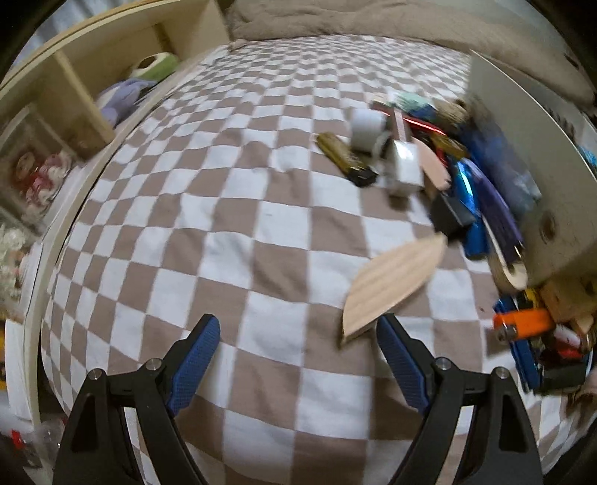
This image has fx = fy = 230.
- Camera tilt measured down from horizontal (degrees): 58 degrees
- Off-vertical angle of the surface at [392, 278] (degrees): 81 degrees
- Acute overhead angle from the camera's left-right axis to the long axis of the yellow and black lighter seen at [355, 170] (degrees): 64 degrees
